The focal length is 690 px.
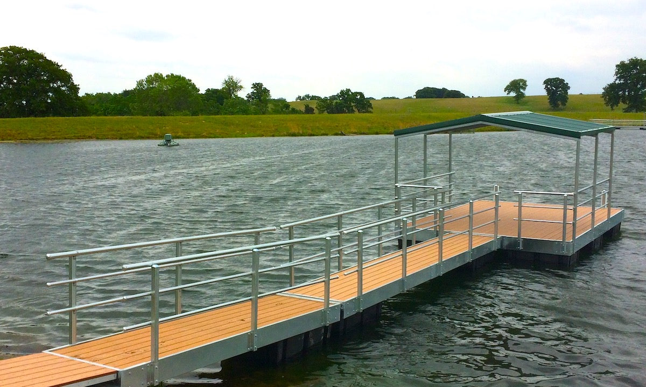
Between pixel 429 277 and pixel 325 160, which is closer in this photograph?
pixel 429 277

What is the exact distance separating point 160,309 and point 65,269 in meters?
5.08

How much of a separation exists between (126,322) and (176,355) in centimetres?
499

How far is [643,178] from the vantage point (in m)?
39.0

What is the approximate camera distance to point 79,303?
14.1 meters

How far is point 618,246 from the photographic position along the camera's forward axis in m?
19.3

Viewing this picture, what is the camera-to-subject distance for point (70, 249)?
2017cm

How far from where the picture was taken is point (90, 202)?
101 ft

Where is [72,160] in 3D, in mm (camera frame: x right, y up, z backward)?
(-19563, 2585, -53969)

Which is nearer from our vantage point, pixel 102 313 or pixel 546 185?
pixel 102 313

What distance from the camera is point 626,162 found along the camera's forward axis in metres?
49.3

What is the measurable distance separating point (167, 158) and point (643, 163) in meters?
36.3

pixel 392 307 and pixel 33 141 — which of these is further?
pixel 33 141

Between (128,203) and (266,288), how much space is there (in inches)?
664

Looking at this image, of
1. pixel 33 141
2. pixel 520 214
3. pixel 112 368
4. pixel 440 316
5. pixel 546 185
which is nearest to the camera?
pixel 112 368

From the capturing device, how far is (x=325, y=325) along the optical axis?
34.8ft

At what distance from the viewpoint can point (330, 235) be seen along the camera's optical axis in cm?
1083

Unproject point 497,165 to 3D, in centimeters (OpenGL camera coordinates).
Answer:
(1305, 211, -5162)

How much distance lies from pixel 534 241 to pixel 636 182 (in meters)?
23.5

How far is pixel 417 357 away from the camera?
432 inches

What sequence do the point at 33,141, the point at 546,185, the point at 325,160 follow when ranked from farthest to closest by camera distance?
the point at 33,141 → the point at 325,160 → the point at 546,185

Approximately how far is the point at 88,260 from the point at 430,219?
904cm

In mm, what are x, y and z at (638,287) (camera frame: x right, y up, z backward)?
(6939, -2068, -15219)
